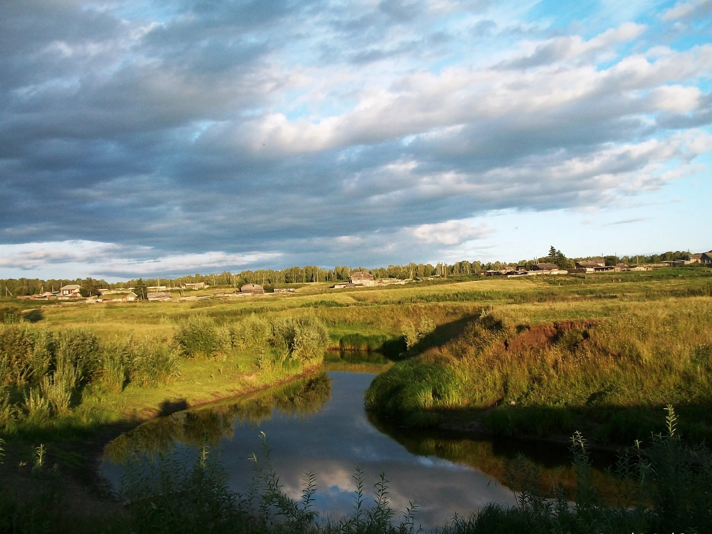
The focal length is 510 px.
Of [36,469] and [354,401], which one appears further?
[354,401]

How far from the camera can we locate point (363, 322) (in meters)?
48.2

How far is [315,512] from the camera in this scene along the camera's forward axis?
8172 millimetres

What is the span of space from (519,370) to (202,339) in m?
16.4

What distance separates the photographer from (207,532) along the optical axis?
20.9 feet

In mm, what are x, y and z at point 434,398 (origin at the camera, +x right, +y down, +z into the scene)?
(3107, 5238, 20286)

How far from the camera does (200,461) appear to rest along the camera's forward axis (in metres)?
7.23

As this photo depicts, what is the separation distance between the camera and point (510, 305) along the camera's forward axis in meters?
36.4

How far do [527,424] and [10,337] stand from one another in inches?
735

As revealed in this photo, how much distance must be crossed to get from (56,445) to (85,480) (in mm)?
2518

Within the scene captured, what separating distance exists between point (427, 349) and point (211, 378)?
563 inches

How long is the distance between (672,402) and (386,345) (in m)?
26.4

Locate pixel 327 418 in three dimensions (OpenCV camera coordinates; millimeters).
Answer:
(-1164, 6114, 20402)

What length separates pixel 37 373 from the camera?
57.8 ft

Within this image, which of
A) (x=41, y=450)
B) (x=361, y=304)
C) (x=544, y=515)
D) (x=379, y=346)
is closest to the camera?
(x=544, y=515)

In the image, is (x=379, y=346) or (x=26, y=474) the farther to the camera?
(x=379, y=346)

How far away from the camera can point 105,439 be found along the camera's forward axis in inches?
616

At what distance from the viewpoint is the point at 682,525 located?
6126 millimetres

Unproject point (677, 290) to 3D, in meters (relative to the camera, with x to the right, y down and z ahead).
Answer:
(28.27, 2.08, 46.11)

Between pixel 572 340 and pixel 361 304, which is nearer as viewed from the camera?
pixel 572 340

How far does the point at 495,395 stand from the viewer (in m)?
19.4

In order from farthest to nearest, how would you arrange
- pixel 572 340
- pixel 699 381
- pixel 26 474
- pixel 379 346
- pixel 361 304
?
pixel 361 304 > pixel 379 346 > pixel 572 340 > pixel 699 381 > pixel 26 474

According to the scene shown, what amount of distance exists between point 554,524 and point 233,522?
13.0 feet
